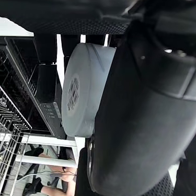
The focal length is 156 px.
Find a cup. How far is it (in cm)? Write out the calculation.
Location: (82, 88)
Opposite edges: (69, 136), (95, 44)
Size in pixels = sqrt((95 - 69)^2 + (136 - 44)^2) = 96 px
Real size: about 6.0 cm
Distance from the camera = focal length * real size / size in pixels = 156 * 6.0 / 96 = 9.8 cm
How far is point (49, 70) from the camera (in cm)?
14.8
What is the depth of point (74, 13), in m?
0.057
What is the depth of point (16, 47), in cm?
34.8
